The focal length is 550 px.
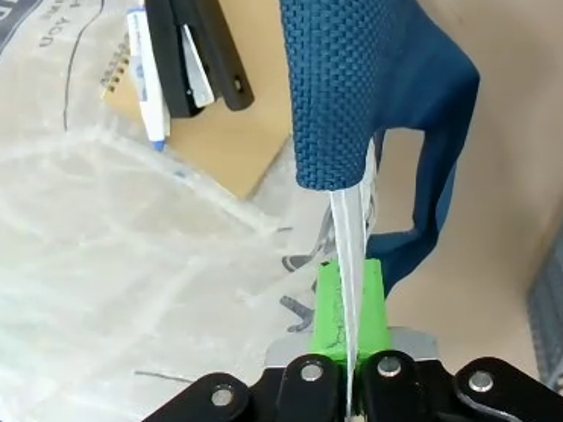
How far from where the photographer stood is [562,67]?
34.9 centimetres

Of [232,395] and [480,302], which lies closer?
[232,395]

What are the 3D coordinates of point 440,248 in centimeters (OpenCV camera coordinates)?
(11.9, 2.9, 40.4)

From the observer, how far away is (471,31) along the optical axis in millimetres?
363

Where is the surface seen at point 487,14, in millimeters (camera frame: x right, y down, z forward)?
(147, -138, 357)

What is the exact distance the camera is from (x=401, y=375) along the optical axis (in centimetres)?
10.1

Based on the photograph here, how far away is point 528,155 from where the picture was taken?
37.0 centimetres

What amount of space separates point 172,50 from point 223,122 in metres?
0.06

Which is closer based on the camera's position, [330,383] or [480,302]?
[330,383]

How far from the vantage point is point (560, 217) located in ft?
1.21

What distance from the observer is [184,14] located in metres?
0.32

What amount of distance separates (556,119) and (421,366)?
0.32 m

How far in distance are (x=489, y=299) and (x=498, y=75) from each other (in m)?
0.17

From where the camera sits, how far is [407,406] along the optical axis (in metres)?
0.09

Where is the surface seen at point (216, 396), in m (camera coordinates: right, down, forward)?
(-0.012, 0.036, 0.102)

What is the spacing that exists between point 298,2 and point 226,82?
0.769 feet

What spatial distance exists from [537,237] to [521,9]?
166 millimetres

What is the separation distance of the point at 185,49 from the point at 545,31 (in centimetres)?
24.9

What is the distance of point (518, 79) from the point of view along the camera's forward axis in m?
0.36

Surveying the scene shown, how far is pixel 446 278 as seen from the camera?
40.7 cm
